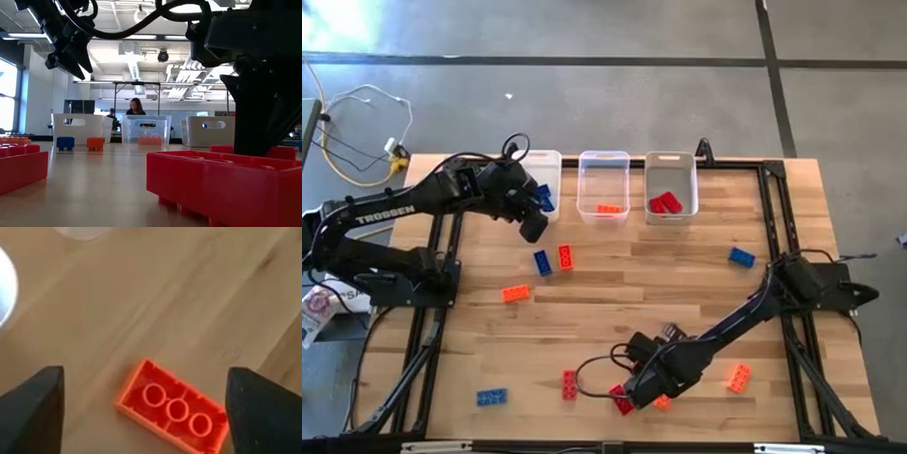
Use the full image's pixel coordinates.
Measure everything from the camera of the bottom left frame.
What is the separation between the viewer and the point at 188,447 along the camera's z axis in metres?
0.267

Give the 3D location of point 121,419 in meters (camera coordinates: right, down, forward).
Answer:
(-0.019, 0.047, 0.280)

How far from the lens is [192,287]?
310 mm

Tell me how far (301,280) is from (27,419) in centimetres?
29.7

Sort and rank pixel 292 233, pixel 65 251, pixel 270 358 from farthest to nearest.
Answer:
pixel 292 233, pixel 270 358, pixel 65 251

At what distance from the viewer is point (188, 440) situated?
10.74 inches

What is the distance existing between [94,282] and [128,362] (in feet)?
0.179

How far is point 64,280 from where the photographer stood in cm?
28.3

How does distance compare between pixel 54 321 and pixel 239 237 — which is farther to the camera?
pixel 239 237

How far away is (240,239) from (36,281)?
0.484 ft

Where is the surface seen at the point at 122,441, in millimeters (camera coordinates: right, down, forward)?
(-18, 60, 278)

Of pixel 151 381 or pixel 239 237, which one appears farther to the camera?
pixel 239 237

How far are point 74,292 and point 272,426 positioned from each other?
214 millimetres

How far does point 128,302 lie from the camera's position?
294 mm

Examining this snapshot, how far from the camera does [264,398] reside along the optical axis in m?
0.092

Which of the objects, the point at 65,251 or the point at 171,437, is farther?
the point at 65,251

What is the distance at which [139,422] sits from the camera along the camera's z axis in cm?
27.1

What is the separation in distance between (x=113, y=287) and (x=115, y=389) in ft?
0.212

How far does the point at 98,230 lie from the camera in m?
0.280

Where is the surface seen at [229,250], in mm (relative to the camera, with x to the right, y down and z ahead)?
(53, -63, 324)

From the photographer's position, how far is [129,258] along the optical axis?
29.9 cm

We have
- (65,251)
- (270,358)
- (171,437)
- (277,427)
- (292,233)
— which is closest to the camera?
(277,427)
